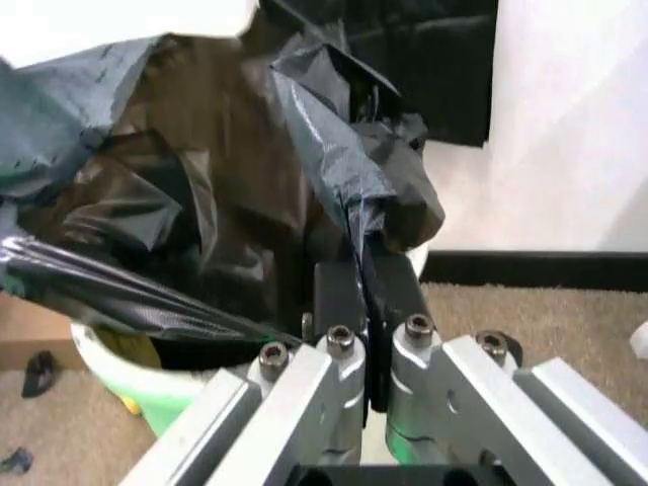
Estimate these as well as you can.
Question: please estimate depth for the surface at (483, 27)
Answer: It's about 15 inches away.

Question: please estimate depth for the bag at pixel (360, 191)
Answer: It's about 5 inches away.

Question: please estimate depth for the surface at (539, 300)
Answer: It's about 20 inches away.

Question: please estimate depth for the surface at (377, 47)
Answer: It's about 17 inches away.

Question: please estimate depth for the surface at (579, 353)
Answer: It's about 17 inches away.

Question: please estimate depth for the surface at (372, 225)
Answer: It's about 5 inches away.

